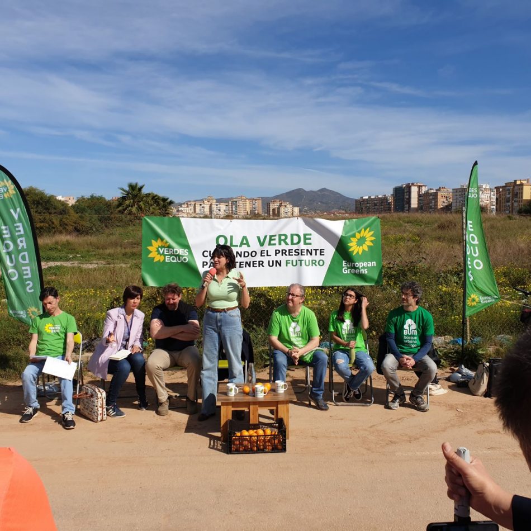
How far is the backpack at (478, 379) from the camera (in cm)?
620.3
